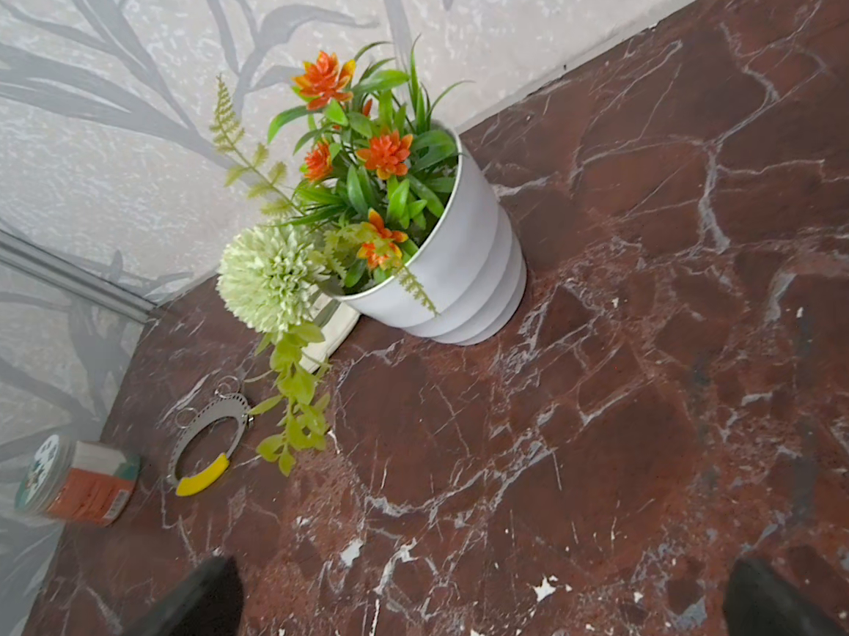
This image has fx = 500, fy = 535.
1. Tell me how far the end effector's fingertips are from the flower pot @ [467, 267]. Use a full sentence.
The separation between the fingertips and the flower pot measures 220 millimeters.
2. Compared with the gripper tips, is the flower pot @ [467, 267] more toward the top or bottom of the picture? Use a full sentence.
The flower pot @ [467, 267] is closer to the top edge than the gripper tips.
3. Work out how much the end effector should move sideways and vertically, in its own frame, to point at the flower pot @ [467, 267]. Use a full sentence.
It's 2 millimeters left and 34 millimeters down in the gripper's frame.
